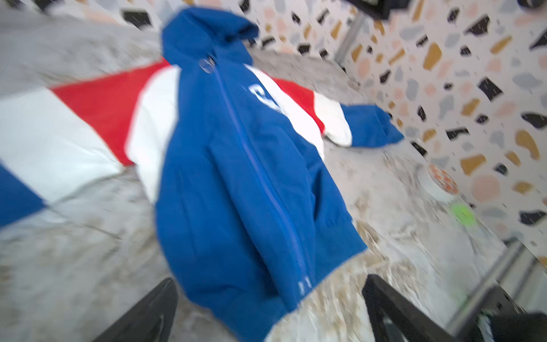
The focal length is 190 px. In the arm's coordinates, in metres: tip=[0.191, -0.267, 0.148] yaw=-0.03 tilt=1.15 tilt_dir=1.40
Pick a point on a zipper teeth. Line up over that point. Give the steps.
Zipper teeth: at (232, 114)
Where the gripper would land: (228, 315)
Offset right in the picture ≈ -0.030 m (measured parallel to the ground, though from here the point appears right of the landing spot)
Offset up in the picture ≈ 0.244 m
Picture right, in the arm's axes = (cos(yaw), sin(yaw)) = (cos(-0.03), sin(-0.03)) = (1.000, -0.030)
Picture up, in the arm's axes = (-sin(yaw), cos(yaw)) = (0.030, 1.000)
Move = offset right · picture right + offset up · picture up = -0.030 · (1.000, -0.030) + 0.244 · (0.030, 1.000) = (-0.023, 0.245) m
New position = tip + move = (0.191, -0.267) + (-0.023, 0.245) = (0.168, -0.022) m
Distance to move = √((-0.023)² + 0.245²) = 0.246 m
Lined up before moving (within 0.02 m)? 0.246 ≥ 0.02, so no
